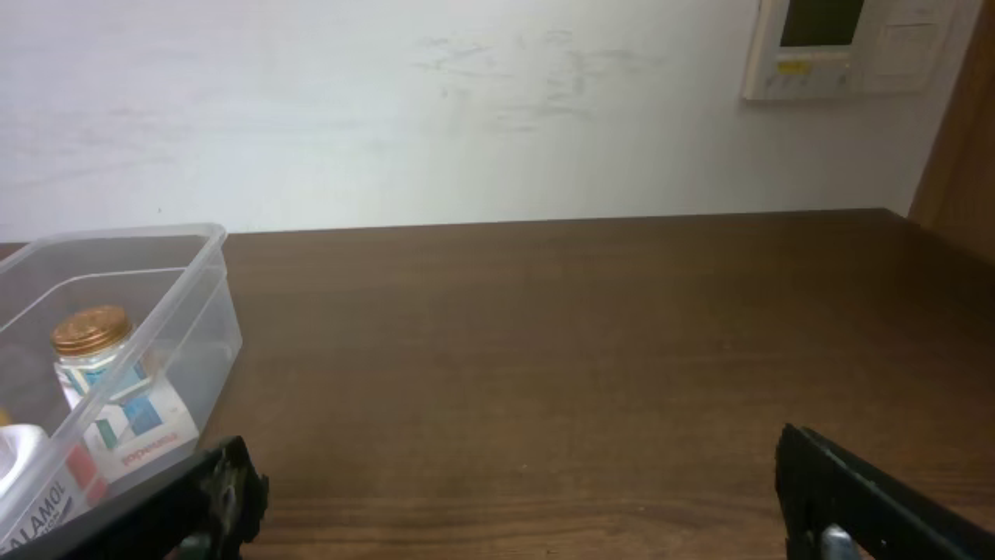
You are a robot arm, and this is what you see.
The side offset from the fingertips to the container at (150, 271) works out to 27 centimeters to the left.
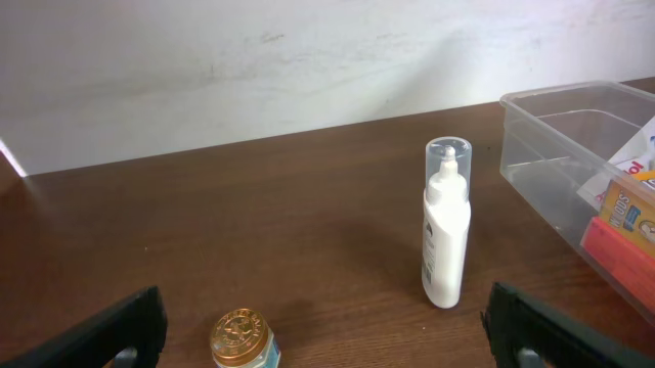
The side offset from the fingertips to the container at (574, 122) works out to 30 centimeters to the right.
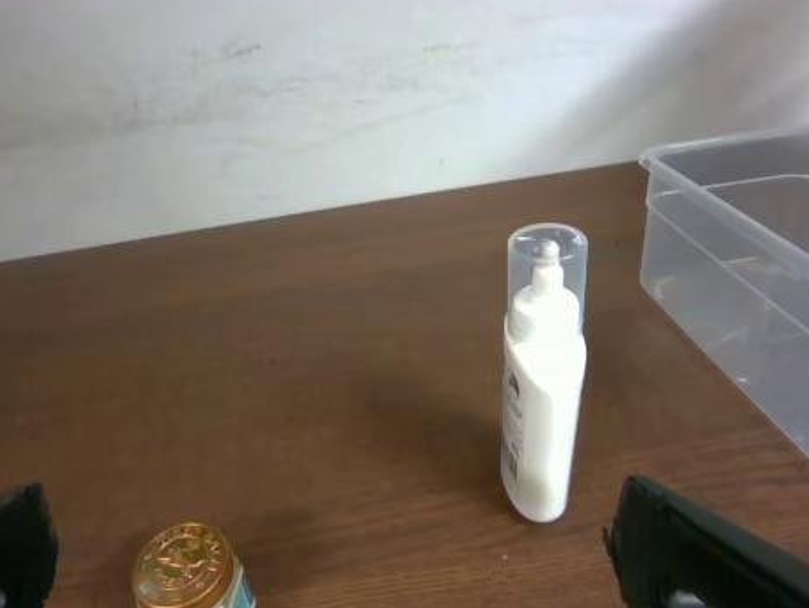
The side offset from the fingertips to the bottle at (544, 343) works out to 8 centimeters to the right.
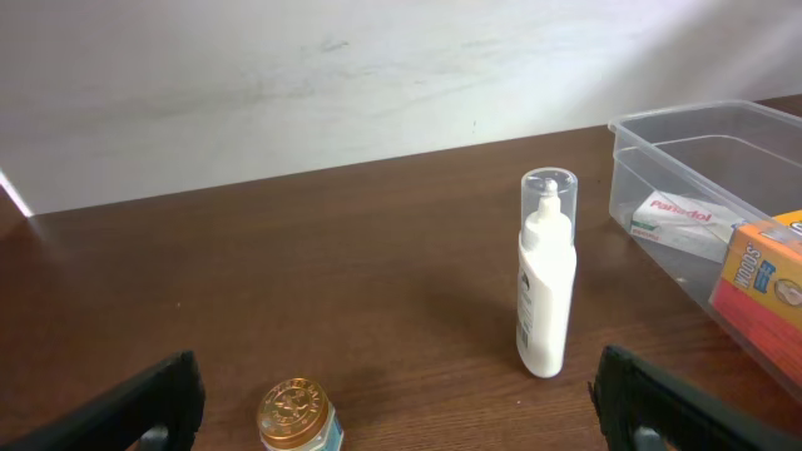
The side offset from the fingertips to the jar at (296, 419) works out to 6 centimeters to the left.
